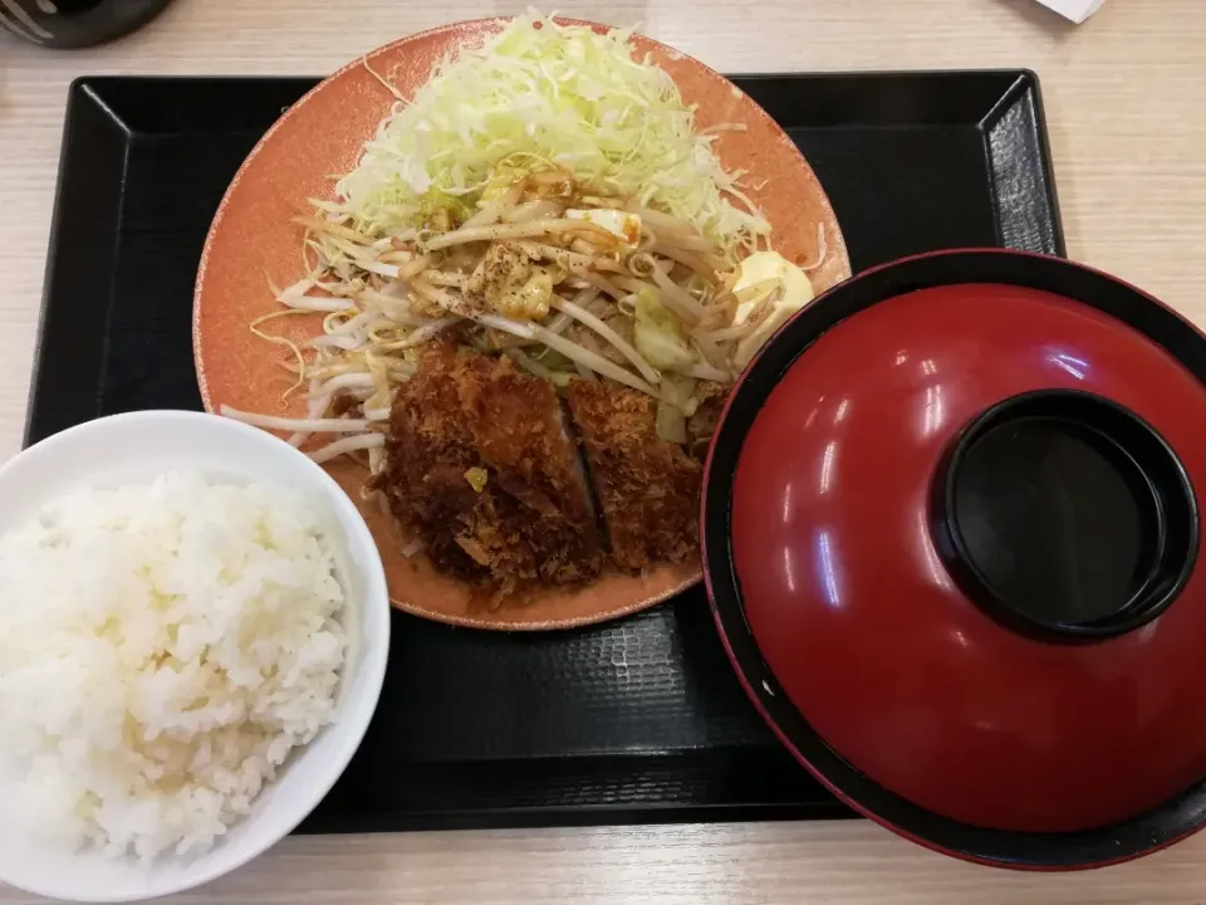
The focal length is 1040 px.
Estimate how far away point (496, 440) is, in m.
0.363
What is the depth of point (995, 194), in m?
0.447
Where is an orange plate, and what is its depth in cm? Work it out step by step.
Position in the image: (278, 259)
Edge pixels: (197, 314), (836, 224)
Apparent span = √((836 − 197)² + (314 − 224)²) = 645 px
Physical span ≈ 25.5 cm
Distance = focal length × physical span ÷ apparent span = 1040 × 25.5 ÷ 645 = 41.1 cm
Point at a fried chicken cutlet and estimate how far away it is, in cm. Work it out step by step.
Position in the image: (490, 475)
Edge pixels: (420, 360), (555, 583)
Apparent span = √((555 − 420)² + (583 − 360)²) = 261 px
Physical span ≈ 9.3 cm
Distance = focal length × physical span ÷ apparent span = 1040 × 9.3 ÷ 261 = 37.1 cm
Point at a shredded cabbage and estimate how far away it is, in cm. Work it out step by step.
Position in the image: (545, 127)
Edge pixels: (380, 127), (707, 138)
Apparent span = √((707 − 380)² + (138 − 127)²) = 327 px
Physical span ≈ 13.0 cm
Distance = focal length × physical span ÷ apparent span = 1040 × 13.0 ÷ 327 = 41.3 cm
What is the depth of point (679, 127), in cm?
41.8
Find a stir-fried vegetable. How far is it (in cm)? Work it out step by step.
Position in the image: (533, 239)
Edge pixels: (256, 324), (739, 194)
Apparent span = √((739 − 256)² + (324 − 194)²) = 500 px
Physical span ≈ 19.5 cm
Distance = focal length × physical span ÷ apparent span = 1040 × 19.5 ÷ 500 = 40.6 cm
